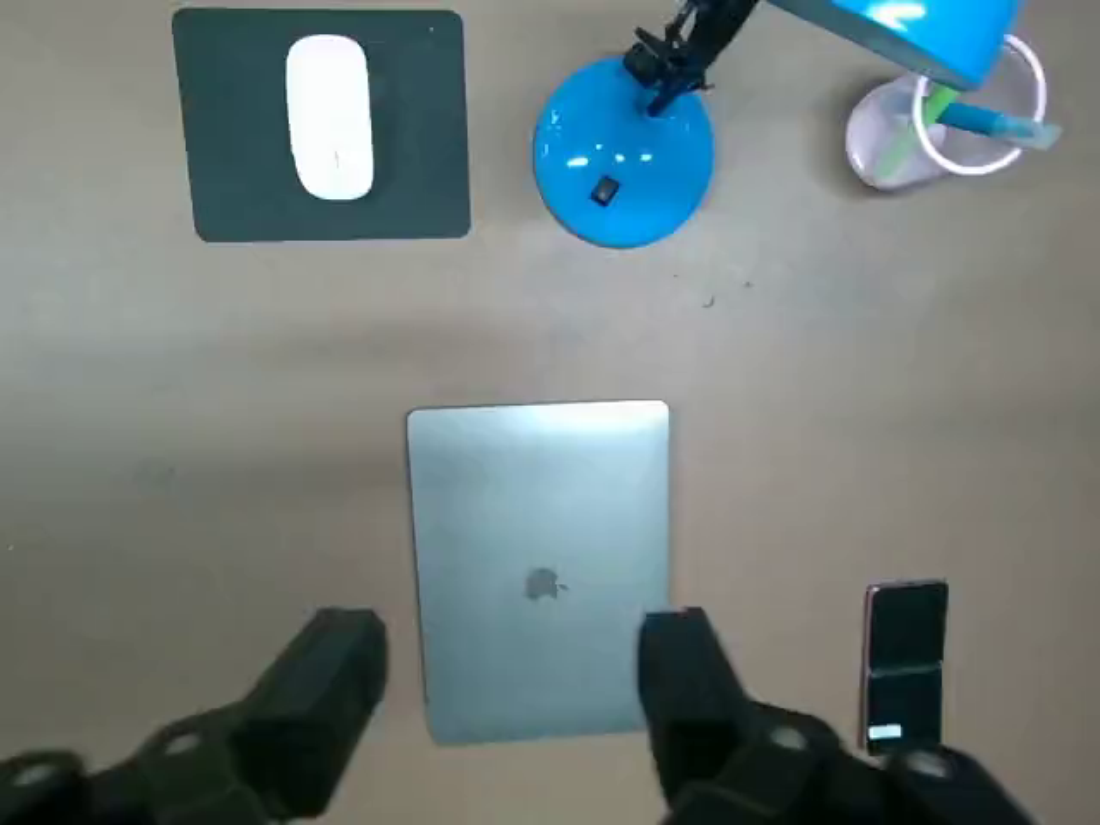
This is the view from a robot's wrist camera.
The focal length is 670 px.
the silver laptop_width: 21.3cm.
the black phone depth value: 59.9cm.
